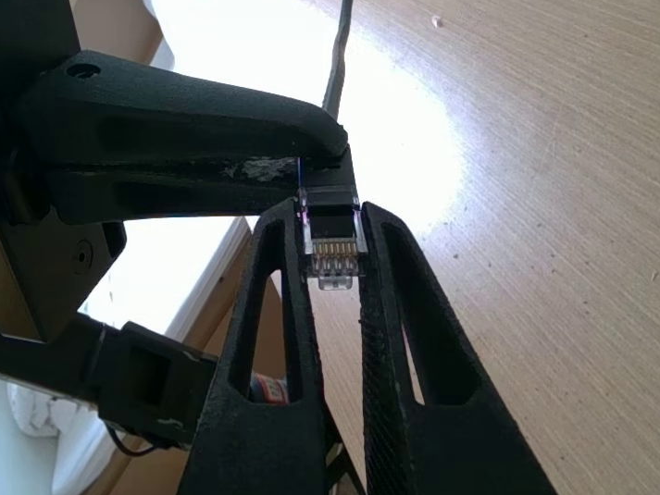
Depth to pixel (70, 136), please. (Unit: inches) approximately 5.3 inches
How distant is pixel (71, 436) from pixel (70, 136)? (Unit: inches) approximately 85.0 inches
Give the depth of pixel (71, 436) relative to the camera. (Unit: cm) approximately 200.4 centimetres
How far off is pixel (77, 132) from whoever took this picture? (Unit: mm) approximately 134 millimetres
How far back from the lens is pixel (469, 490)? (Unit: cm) approximately 7.5 centimetres
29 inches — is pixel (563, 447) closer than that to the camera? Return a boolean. true
